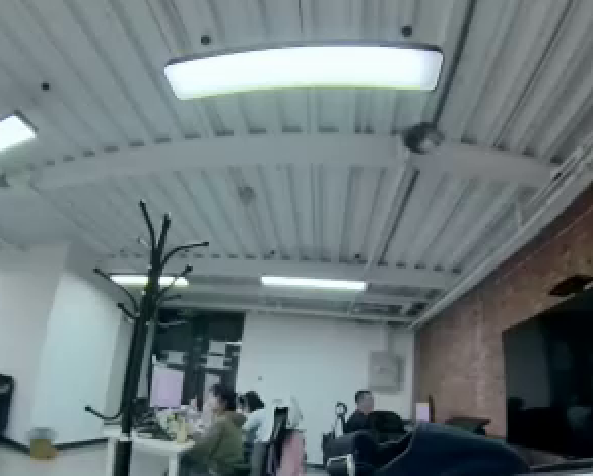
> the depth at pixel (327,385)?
It's about 4.38 metres away.
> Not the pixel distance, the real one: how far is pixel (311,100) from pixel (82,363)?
Roughly 4.18 metres in a straight line.
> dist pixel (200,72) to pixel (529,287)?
About 2.63 metres apart.
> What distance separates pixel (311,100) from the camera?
Estimated at 1.97 metres.
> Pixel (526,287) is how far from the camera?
I'd say 2.21 metres.
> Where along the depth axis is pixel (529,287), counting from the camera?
Its depth is about 2.18 metres.
